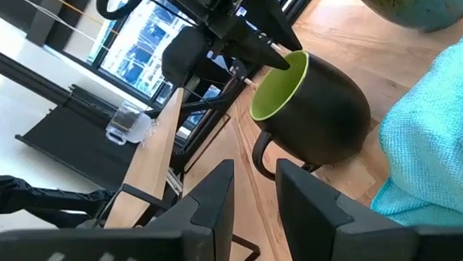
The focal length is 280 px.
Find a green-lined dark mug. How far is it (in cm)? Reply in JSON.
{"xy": [310, 112], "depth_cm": 25.1}
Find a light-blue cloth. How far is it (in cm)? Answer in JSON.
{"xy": [440, 129], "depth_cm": 17.3}
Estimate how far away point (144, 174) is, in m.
0.399
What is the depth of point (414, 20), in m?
0.269
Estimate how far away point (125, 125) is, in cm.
58.4
